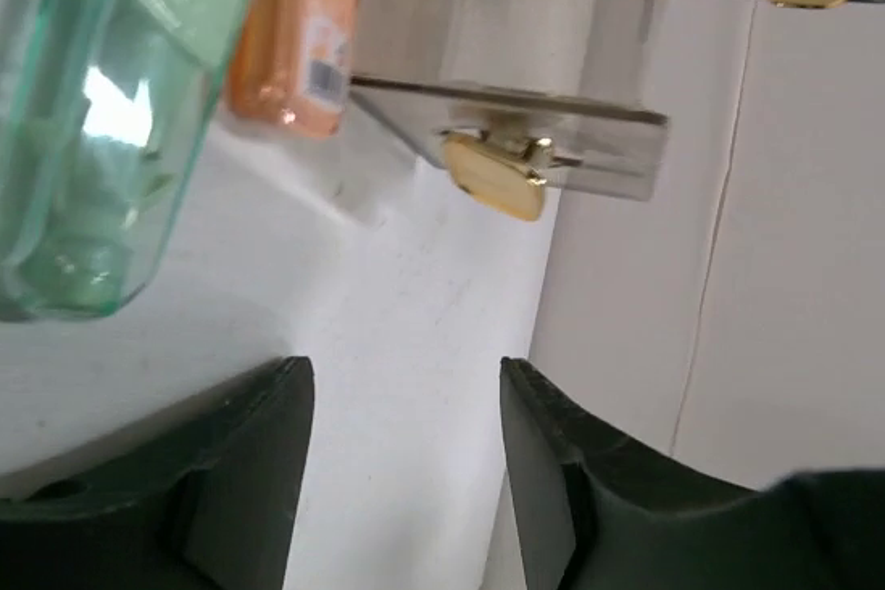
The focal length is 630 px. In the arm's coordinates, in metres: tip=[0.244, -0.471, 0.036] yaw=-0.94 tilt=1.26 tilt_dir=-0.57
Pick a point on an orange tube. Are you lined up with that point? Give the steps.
Orange tube: pixel (295, 18)
Spot straight below the gripper: (306, 349)
Error right in the image ≈ -0.011 m
Error up in the image ≈ 0.077 m
Image right, in the arm's axes = (cos(yaw), sin(yaw)) = (cos(-0.94), sin(-0.94)) = (0.590, -0.808)
Image up, in the arm's axes = (-sin(yaw), cos(yaw)) = (0.808, 0.590)
Move = error right * image right + error up * image up = -0.011 * (0.590, -0.808) + 0.077 * (0.808, 0.590) = (0.056, 0.054) m
Target = tip + move = (0.244, -0.471) + (0.056, 0.054) = (0.300, -0.417) m
Distance to move = sqrt(0.056^2 + 0.054^2) = 0.078 m
Lined up (within 0.02 m)? 0.078 >= 0.02, so no
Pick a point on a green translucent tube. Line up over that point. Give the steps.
Green translucent tube: pixel (86, 116)
Spot straight below the gripper: (306, 349)
Error right in the image ≈ -0.053 m
Error up in the image ≈ 0.071 m
Image right, in the arm's axes = (cos(yaw), sin(yaw)) = (cos(-0.94), sin(-0.94)) = (0.590, -0.808)
Image up, in the arm's axes = (-sin(yaw), cos(yaw)) = (0.808, 0.590)
Move = error right * image right + error up * image up = -0.053 * (0.590, -0.808) + 0.071 * (0.808, 0.590) = (0.026, 0.085) m
Target = tip + move = (0.244, -0.471) + (0.026, 0.085) = (0.270, -0.386) m
Distance to move = sqrt(0.026^2 + 0.085^2) = 0.089 m
Lined up to begin with (within 0.02 m)? 0.089 >= 0.02, so no
